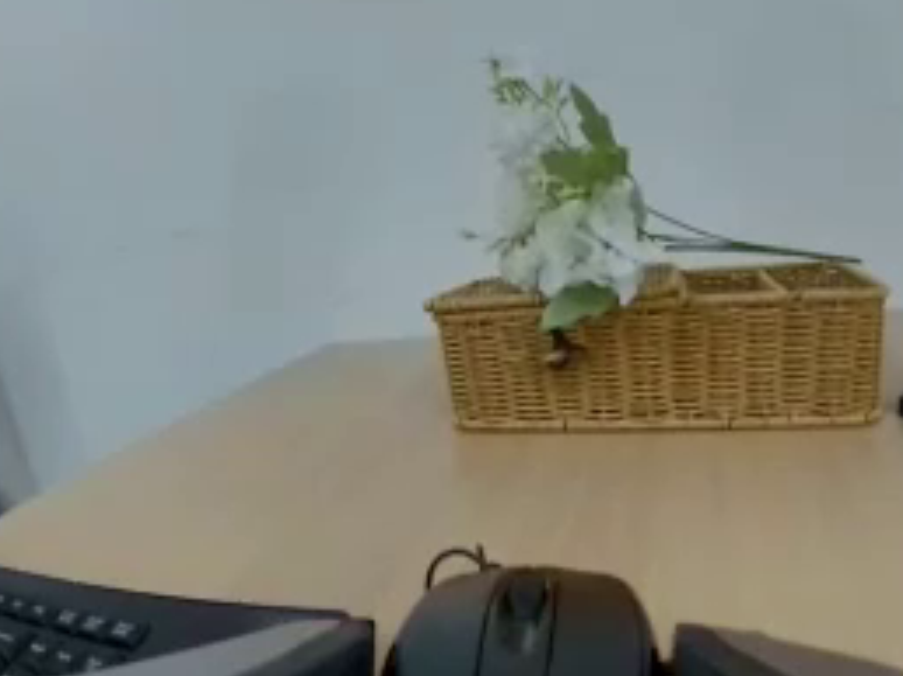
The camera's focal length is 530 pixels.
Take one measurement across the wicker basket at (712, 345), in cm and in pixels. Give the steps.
True size: about 28.7 cm
Opposite edges: (443, 352), (880, 343)
Size in the image = sqrt((880 - 443)^2 + (352 - 343)^2) = 437 px
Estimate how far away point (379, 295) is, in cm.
73.1
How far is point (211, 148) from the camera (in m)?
0.735
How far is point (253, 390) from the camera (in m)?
0.569
